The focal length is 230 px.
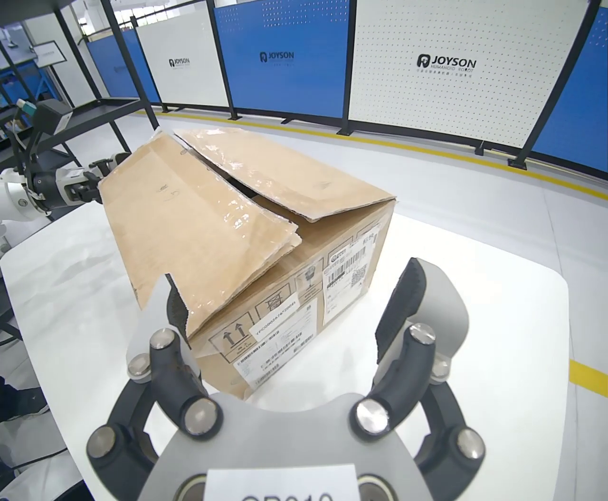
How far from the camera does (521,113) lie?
146.5 cm

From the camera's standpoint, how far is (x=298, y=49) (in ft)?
6.472

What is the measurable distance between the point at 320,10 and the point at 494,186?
1.905m

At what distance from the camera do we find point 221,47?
7.494ft

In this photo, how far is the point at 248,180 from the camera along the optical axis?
216mm

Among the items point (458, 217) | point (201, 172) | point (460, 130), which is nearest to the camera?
point (201, 172)

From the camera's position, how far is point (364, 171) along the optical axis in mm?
1715

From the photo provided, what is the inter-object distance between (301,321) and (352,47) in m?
2.392

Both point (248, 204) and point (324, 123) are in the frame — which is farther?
point (324, 123)

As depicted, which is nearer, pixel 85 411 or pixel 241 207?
pixel 241 207

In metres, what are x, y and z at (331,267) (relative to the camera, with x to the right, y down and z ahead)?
(0.036, 0.015, 0.220)

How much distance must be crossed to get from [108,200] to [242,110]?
2990 mm

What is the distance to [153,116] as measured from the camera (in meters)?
0.789

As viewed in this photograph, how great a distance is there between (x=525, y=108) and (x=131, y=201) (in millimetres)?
2398

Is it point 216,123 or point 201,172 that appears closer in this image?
point 201,172

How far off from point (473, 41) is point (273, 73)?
171.7 cm

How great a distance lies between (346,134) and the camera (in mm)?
2188

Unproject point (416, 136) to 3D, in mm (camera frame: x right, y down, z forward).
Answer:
(1103, -1034, 1971)

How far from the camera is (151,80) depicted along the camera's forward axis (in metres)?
2.980

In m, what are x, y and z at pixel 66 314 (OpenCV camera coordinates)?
(-0.366, 0.099, 0.361)

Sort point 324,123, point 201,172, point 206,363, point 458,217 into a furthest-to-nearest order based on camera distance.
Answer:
point 324,123
point 458,217
point 201,172
point 206,363

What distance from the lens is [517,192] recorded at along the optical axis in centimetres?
140.1

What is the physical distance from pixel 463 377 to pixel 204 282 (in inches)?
11.92
